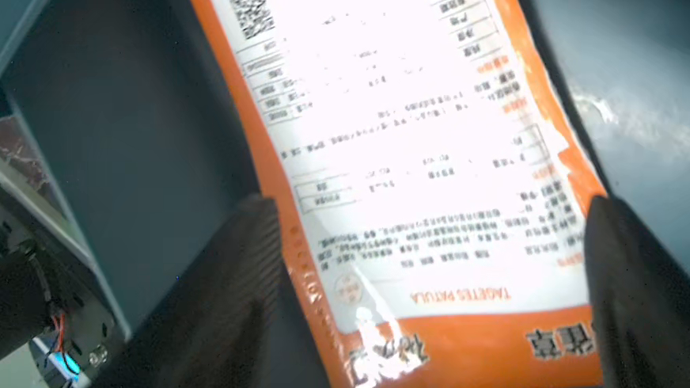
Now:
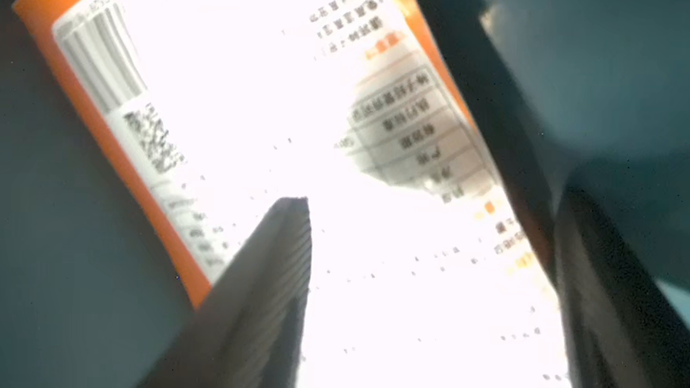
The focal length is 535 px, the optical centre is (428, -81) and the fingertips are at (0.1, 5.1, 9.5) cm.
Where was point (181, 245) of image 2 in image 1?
[251, 103]
